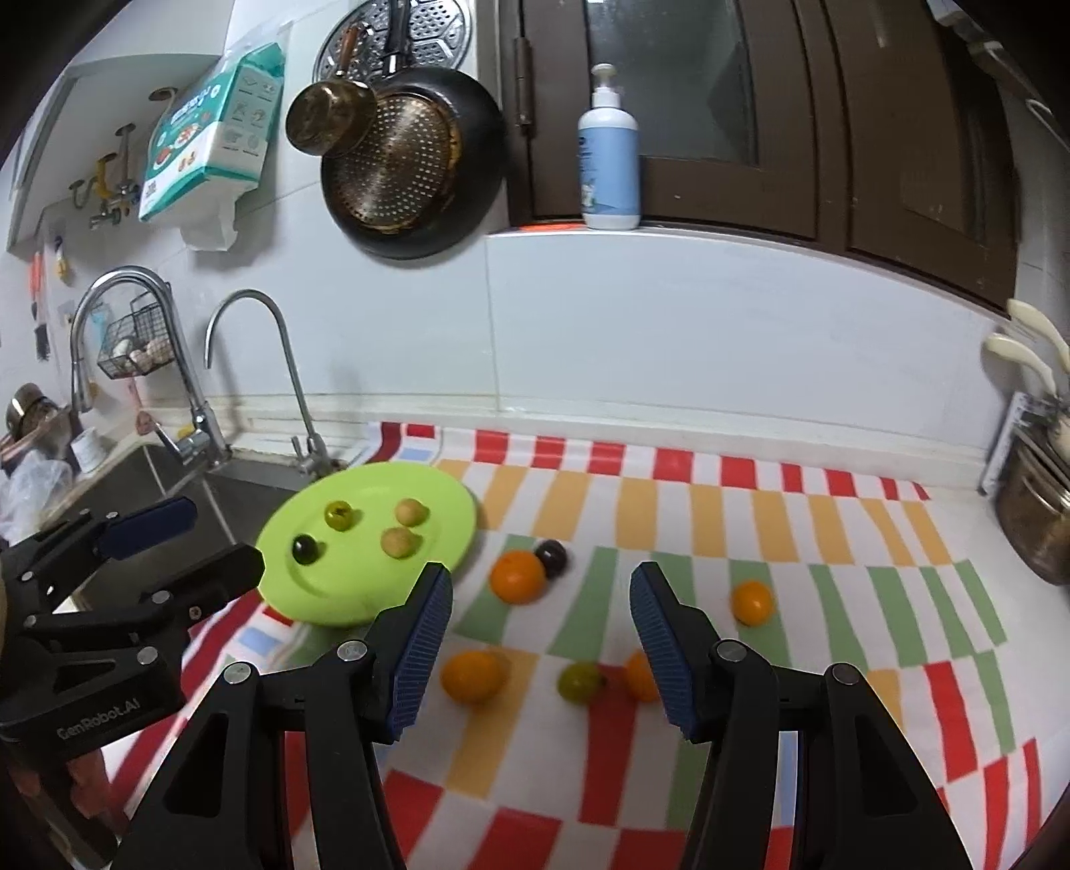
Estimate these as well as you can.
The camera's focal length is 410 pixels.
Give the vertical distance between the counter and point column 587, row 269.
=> roughly 8.2in
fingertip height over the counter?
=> roughly 5.9in
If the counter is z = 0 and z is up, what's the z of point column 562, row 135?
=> roughly 14.5in
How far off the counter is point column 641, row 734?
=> roughly 0.0in
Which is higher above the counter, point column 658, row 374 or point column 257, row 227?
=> point column 257, row 227
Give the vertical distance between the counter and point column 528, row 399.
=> roughly 2.3in
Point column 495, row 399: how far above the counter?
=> roughly 2.2in
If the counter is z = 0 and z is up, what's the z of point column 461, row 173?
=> roughly 12.4in
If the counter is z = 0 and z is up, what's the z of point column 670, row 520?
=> roughly 0.0in
